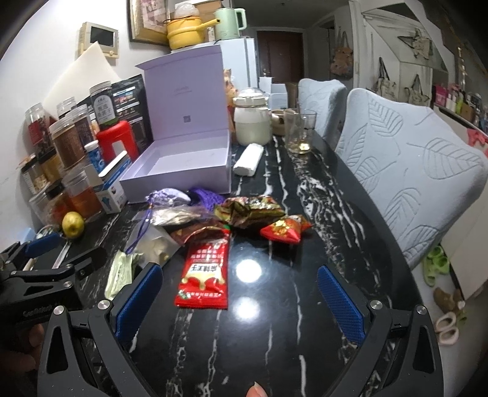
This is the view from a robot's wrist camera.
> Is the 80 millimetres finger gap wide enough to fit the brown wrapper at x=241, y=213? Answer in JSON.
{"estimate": true}
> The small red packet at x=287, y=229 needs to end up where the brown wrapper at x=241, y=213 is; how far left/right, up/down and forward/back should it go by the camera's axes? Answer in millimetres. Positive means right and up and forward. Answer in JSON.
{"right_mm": -54, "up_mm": 19, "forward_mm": 32}
